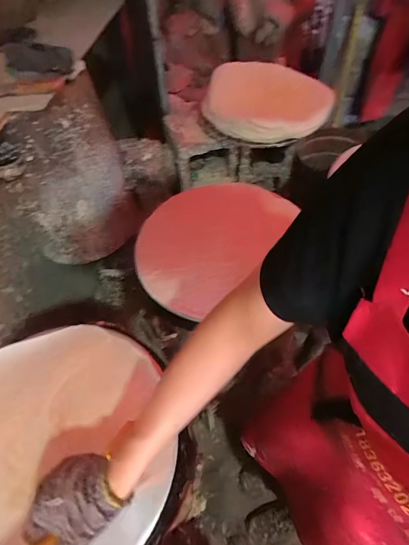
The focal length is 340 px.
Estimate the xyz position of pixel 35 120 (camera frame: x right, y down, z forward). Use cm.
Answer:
(-36.5, -32.9, 74.0)

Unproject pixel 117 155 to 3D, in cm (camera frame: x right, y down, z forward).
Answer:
(-26.2, -35.5, 103.4)

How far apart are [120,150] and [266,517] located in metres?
1.244

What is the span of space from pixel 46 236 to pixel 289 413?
81.6cm

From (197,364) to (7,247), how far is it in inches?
39.70

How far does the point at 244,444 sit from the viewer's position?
0.806 m

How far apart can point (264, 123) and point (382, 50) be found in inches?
45.75

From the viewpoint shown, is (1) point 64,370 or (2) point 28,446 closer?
(2) point 28,446

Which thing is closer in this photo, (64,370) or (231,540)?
(64,370)

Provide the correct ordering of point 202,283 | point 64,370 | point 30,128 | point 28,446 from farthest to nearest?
point 30,128 → point 202,283 → point 64,370 → point 28,446

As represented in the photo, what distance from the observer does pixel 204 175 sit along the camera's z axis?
1.157 m

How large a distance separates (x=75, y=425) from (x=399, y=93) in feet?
6.885

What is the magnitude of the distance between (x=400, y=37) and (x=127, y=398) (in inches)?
78.16

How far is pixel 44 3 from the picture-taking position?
1.252m

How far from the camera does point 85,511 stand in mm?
365

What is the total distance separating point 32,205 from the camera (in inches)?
34.87

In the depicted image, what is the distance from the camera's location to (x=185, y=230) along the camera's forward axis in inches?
30.56

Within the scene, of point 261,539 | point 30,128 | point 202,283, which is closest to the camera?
point 202,283

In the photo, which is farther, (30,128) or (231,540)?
(231,540)

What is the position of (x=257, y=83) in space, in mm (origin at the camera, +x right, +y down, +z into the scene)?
(185, -655, 1182)

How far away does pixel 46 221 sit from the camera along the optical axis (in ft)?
3.127

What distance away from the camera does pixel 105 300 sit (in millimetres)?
1500

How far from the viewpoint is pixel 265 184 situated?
125.4 centimetres
